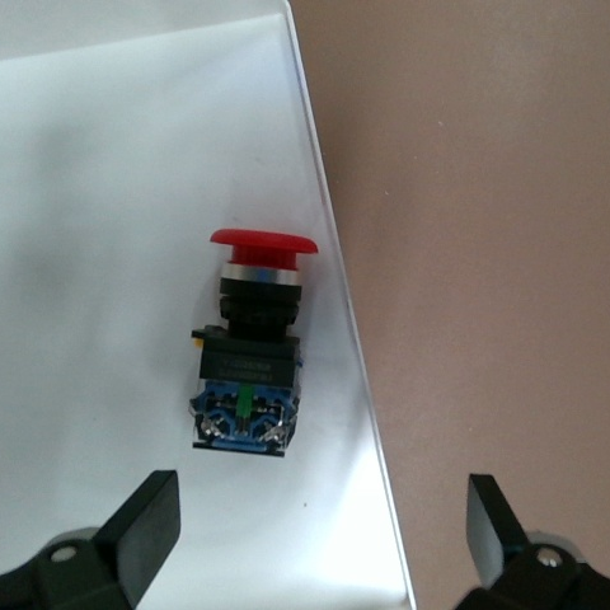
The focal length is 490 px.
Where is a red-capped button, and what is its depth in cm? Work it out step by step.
Location: (257, 248)
Opposite edges: (262, 265), (265, 231)
Span in the image = √((265 - 262)² + (265 - 231)²) = 34 px
Actual span ≈ 1.2 cm
Distance from the camera = focal length × actual span / span in the image = 490 × 1.2 / 34 = 17.3 cm
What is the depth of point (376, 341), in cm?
33.9
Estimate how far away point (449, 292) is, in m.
0.340
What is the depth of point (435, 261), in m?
0.340
